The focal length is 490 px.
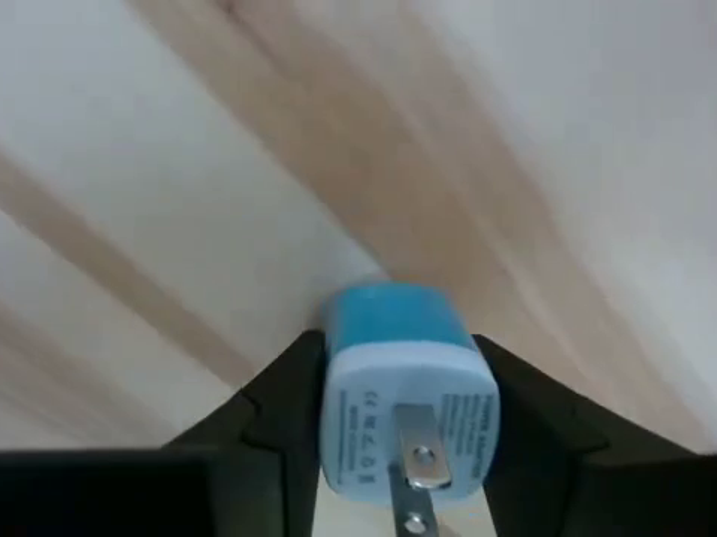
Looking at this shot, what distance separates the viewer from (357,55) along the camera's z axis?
9.6cm

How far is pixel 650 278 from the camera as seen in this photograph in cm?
12.8

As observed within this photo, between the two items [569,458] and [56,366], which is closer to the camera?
[569,458]

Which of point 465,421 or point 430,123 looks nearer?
point 465,421

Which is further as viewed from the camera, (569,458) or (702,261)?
(702,261)

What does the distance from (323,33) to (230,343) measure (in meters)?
0.069

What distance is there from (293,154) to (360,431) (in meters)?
0.056

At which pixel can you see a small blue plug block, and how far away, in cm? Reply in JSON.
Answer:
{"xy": [405, 396], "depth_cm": 7.9}

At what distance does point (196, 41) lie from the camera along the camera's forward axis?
0.090 metres

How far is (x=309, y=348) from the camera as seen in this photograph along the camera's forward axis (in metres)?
0.096

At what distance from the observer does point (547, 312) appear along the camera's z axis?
0.125 meters

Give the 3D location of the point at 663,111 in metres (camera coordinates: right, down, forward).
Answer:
(0.070, -0.036, 0.113)

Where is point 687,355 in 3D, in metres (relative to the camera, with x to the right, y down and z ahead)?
(0.094, 0.025, 0.139)

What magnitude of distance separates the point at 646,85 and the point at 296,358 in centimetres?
9.7

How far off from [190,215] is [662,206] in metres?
0.112

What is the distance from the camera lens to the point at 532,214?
0.377ft

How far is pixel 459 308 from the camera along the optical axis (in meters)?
0.120

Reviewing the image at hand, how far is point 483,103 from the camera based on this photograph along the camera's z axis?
104mm
